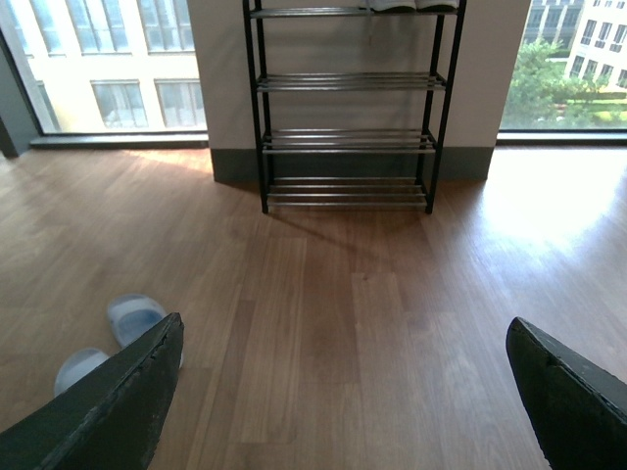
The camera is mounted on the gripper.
[request] Tell me if point (335, 225) is beyond 700 mm from the camera. Return a boolean.
[reply] True
[request] Which is farther away in this picture, point (131, 402) or point (548, 231)?
[reply] It's point (548, 231).
[request] depth of point (537, 203)
[reply] 1211 mm, roughly.
[request] which one closer to camera, point (502, 275) or point (419, 26)?
[reply] That would be point (502, 275).
[request] Can you measure point (335, 225) to point (537, 203)?
[reply] roughly 650 mm
[request] What's the camera's distance to point (29, 218)?
[reply] That's 1154 mm.
